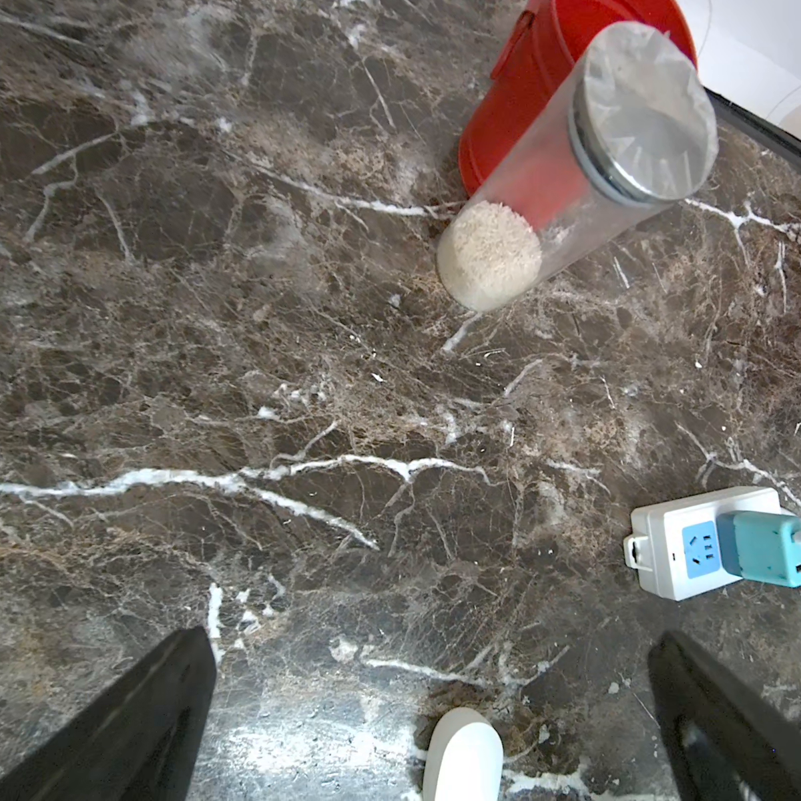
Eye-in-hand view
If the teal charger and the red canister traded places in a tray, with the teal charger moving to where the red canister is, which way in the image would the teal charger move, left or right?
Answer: left
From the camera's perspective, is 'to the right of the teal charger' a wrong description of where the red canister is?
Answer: yes
